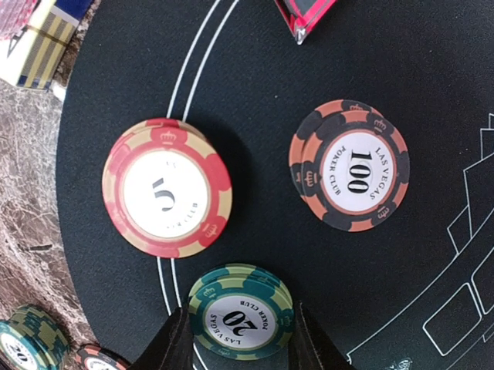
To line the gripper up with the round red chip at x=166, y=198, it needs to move 22 mm to the left.
